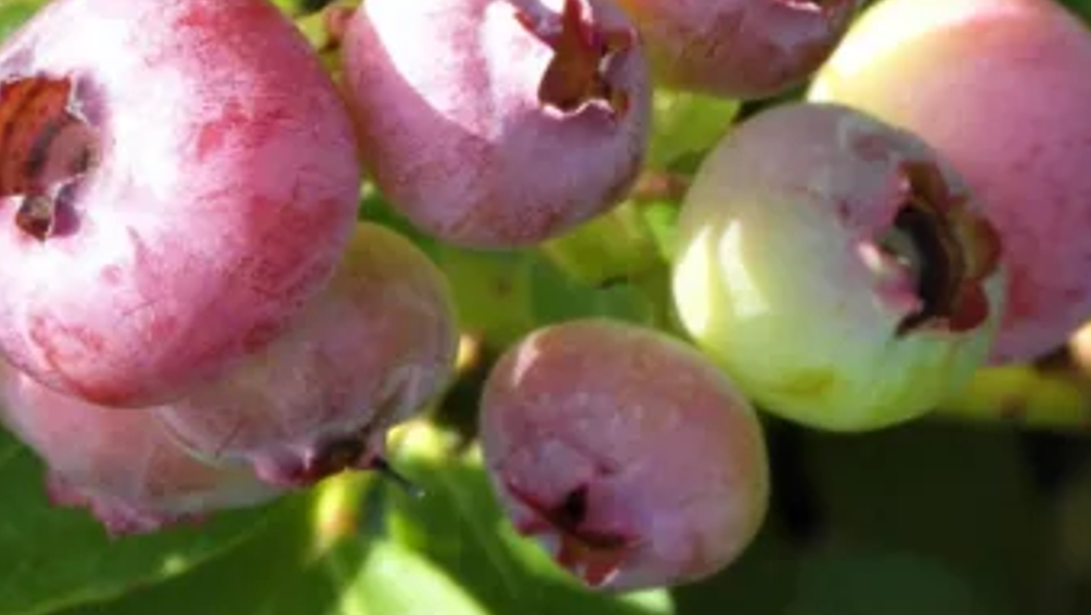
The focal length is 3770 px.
Along the viewing direction, how far away is the ripe pink blueberry located at [146, 185]? Roughly is fine. Spell it out.
=> one hundred seven millimetres
Estimate the true distance between the ripe pink blueberry located at [146, 185] and the berry cluster located at [513, 140]. Roughly is fine. Spell it out.
=> twelve millimetres
How far back from the lens is the unripe green berry located at [835, 268]? Roughly is fine. Spell it out.
=> one hundred sixteen millimetres
